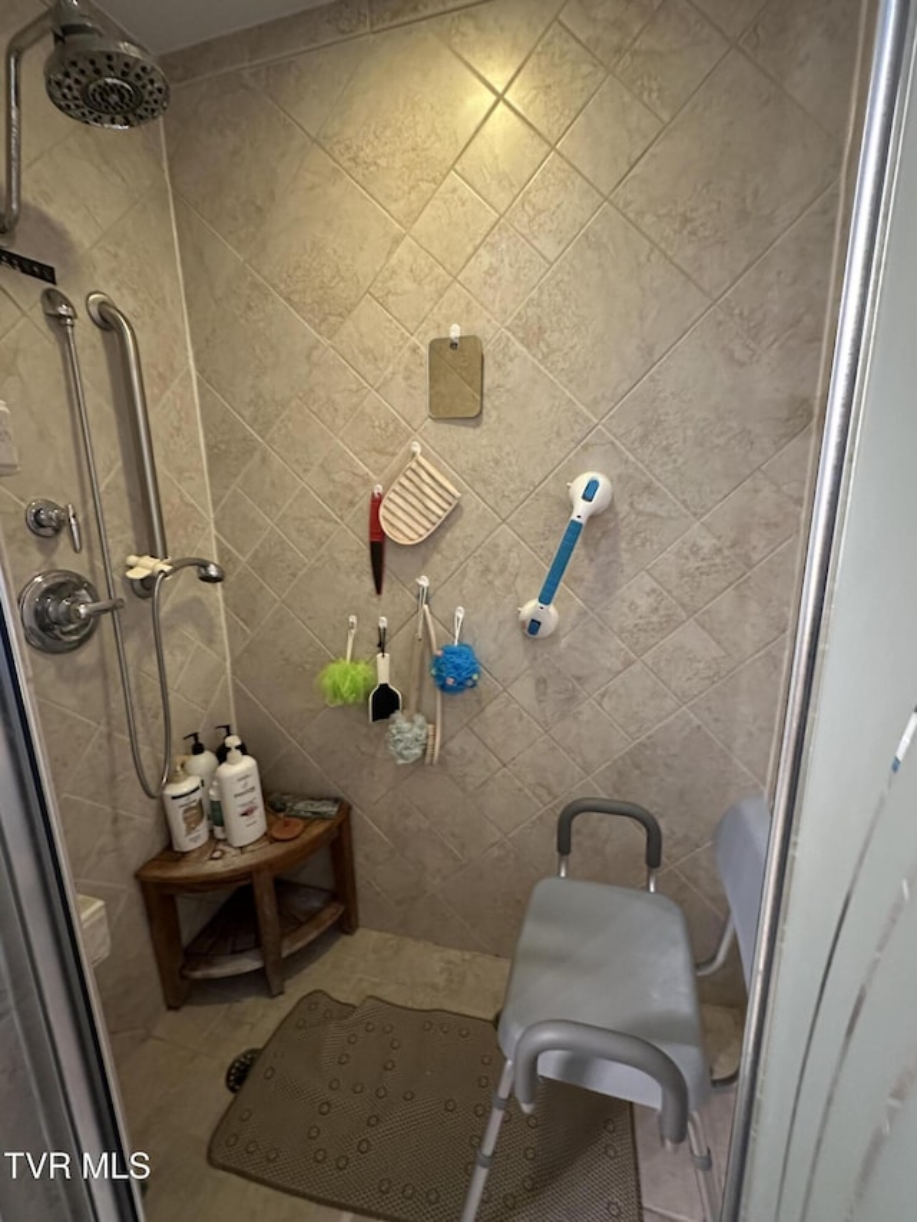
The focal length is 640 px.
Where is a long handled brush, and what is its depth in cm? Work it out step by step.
Pixel: (411, 717)
Opposite edges: (406, 762), (424, 578)
Apparent size = √((424 - 406)² + (762 - 578)²) = 185 px
Real size ≈ 40.8 cm
Depth = focal length · real size / apparent size = 640 · 40.8 / 185 = 141.1 cm
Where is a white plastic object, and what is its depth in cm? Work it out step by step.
Pixel: (583, 509)
Opposite edges: (530, 635), (598, 472)
Apparent size = √((598 - 530)² + (635 - 472)²) = 177 px
Real size ≈ 33.6 cm
Depth = focal length · real size / apparent size = 640 · 33.6 / 177 = 121.5 cm
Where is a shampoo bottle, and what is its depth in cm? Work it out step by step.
Pixel: (241, 795)
Opposite edges: (232, 734), (245, 844)
Apparent size = √((245 - 232)² + (844 - 734)²) = 111 px
Real size ≈ 24.4 cm
Depth = focal length · real size / apparent size = 640 · 24.4 / 111 = 140.7 cm
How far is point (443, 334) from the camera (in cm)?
126.9
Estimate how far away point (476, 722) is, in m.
1.435
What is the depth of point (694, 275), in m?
1.144
